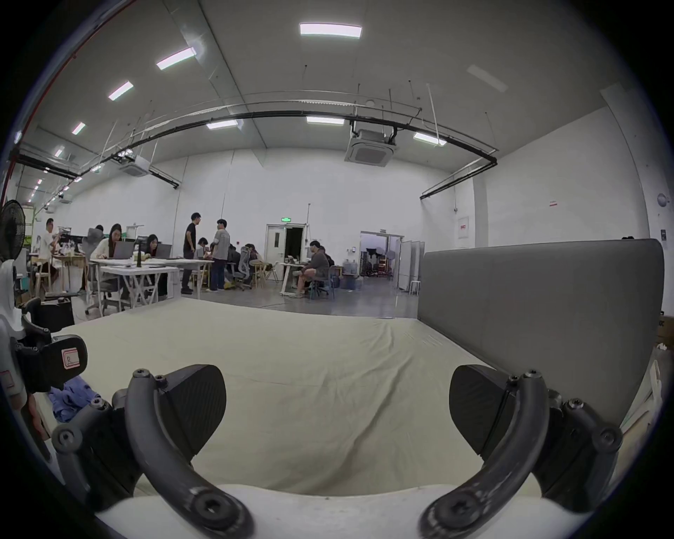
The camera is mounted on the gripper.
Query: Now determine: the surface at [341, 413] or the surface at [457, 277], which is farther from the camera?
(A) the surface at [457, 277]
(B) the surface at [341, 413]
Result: A
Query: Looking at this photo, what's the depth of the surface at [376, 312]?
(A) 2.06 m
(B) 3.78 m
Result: B
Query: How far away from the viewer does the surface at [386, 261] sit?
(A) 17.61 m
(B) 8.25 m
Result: B
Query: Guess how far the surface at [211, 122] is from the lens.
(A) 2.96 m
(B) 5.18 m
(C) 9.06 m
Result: A
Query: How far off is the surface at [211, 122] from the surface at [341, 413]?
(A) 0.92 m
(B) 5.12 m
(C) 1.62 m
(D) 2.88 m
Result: B
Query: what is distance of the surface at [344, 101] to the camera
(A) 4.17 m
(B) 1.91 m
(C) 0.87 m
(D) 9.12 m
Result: A
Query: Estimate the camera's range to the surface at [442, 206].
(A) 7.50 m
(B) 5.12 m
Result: A
